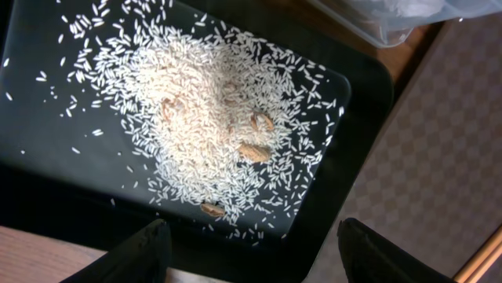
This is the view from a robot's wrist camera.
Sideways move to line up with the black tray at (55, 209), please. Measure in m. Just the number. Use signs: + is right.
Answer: -0.143
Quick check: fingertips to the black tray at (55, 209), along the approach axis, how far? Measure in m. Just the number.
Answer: 0.071
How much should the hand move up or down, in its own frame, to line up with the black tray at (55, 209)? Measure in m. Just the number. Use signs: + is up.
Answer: -0.052
